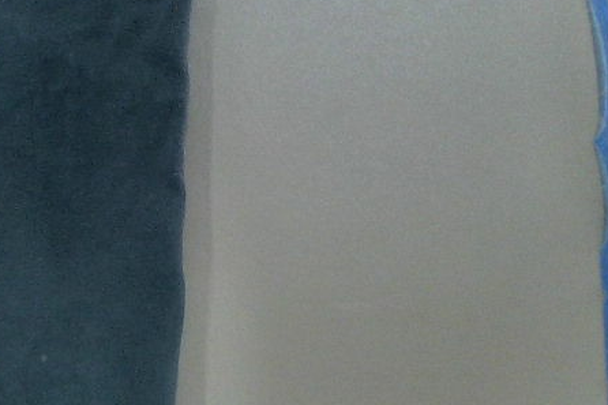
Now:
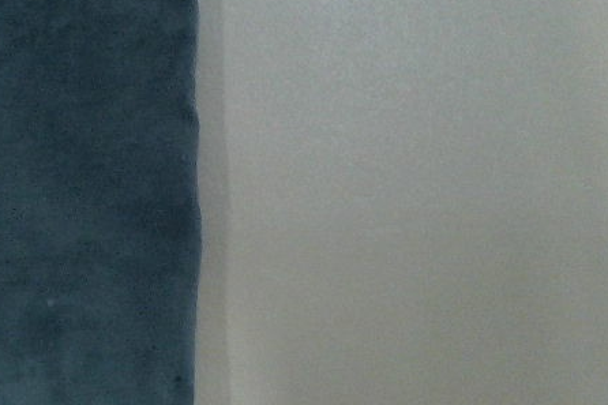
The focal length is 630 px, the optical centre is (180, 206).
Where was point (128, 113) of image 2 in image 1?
[120, 180]
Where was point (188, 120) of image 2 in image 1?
[175, 191]
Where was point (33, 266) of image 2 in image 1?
[28, 322]
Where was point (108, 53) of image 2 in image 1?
[102, 119]
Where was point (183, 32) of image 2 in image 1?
[174, 102]
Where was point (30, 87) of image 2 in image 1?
[28, 148]
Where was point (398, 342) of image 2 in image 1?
out of view
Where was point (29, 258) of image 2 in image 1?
[25, 314]
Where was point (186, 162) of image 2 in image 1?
[172, 231]
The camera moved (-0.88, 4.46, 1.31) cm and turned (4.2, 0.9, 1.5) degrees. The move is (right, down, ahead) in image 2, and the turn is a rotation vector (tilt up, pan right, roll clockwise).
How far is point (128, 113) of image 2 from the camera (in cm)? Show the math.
In image 1: (120, 180)
Lens distortion: small
Corrected for the turn = (120, 180) rotated by (-4.2, -0.9, -1.5) degrees = (110, 228)
Disparity in y = 228 − 113 = 115 px
Pixels from centre = 228 − 206 = 22 px
Depth = (focal length × move down − pixels from centre × move ahead) ÷ disparity = (630 × 4.46 − 22 × 1.31) ÷ 115 = (2809.8 − 28.82) ÷ 115 = 2780.98 ÷ 115 = 24.2 cm
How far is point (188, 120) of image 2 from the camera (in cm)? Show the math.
In image 1: (175, 191)
Lens distortion: small
Corrected for the turn = (175, 191) rotated by (-4.2, -0.9, -1.5) degrees = (165, 237)
Disparity in y = 237 − 120 = 117 px
Pixels from centre = 237 − 206 = 31 px
Depth = (focal length × move down − pixels from centre × move ahead) ÷ disparity = (630 × 4.46 − 31 × 1.31) ÷ 117 = (2809.8 − 40.61) ÷ 117 = 2769.19 ÷ 117 = 23.7 cm
